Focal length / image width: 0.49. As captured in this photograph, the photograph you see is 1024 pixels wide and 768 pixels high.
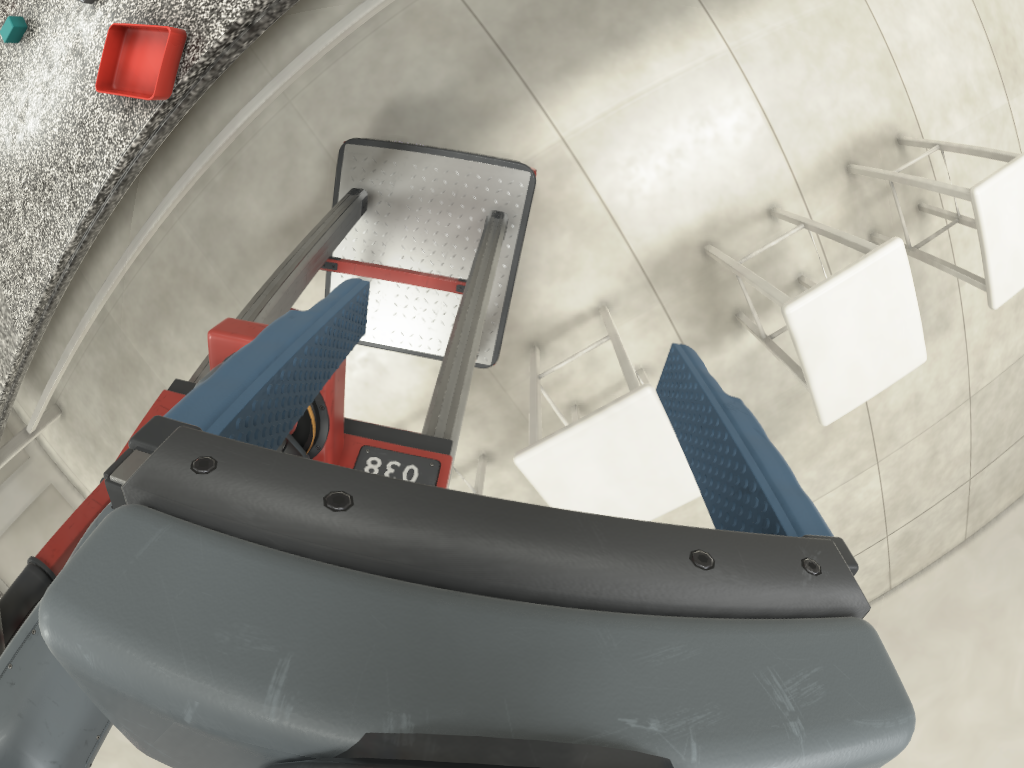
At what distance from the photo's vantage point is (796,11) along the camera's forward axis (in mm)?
1064

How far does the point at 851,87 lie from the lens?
1.154m

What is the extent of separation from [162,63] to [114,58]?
0.140m

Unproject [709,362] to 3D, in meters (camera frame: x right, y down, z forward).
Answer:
(0.679, -0.074, 1.626)

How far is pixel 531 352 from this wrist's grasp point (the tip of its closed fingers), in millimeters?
1382

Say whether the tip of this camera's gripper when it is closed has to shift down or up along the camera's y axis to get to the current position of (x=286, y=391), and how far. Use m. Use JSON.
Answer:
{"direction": "down", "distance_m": 0.022}

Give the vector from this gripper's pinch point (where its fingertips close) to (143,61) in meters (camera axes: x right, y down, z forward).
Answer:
(-0.554, -0.463, 0.285)

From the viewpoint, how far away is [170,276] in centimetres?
153.5

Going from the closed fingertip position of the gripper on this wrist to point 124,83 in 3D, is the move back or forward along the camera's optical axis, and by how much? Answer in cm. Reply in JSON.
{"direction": "forward", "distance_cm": 29.7}

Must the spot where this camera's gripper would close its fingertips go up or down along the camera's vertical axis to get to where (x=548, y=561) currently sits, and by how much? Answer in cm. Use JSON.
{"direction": "down", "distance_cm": 4.6}

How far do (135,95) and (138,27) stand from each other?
12.1cm

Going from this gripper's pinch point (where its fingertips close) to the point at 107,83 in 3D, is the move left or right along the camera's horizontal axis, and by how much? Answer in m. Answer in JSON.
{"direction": "left", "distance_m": 0.624}

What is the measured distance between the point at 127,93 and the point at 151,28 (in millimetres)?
105

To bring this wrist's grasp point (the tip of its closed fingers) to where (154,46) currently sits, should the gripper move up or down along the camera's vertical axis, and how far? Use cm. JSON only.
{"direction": "up", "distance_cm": 47.9}

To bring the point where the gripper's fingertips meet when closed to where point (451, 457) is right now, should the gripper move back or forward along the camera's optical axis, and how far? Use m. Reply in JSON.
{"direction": "forward", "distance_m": 0.408}

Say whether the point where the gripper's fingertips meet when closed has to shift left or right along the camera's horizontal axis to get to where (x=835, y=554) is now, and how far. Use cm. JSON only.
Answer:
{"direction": "right", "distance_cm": 6.1}

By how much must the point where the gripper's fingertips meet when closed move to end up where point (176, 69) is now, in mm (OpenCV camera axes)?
(-483, -431, 294)

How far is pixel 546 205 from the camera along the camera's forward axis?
4.642 feet

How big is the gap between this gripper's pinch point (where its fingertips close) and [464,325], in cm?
66.3

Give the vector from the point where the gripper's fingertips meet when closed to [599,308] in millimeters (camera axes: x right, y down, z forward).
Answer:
(273, -218, 1338)
